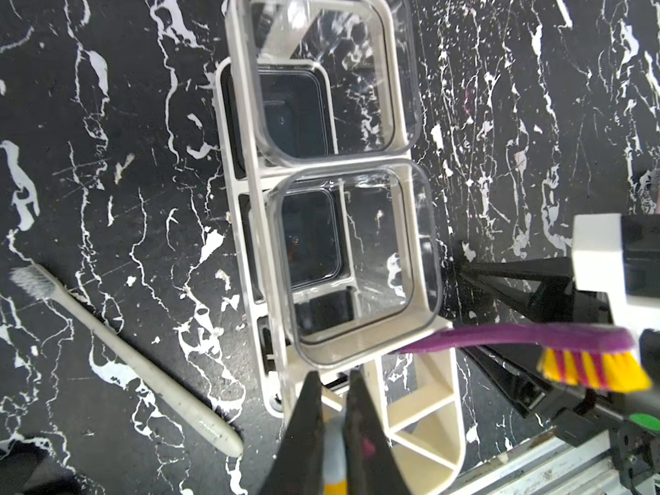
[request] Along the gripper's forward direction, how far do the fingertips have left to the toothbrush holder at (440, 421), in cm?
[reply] 3.1
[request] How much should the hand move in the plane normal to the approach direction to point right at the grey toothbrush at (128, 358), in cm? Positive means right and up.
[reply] -13.6, -8.7
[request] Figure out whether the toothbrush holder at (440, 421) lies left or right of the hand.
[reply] right
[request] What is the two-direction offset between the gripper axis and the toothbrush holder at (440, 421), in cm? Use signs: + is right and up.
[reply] 5.1, -6.7
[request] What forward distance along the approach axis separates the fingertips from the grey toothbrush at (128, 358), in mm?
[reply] 81
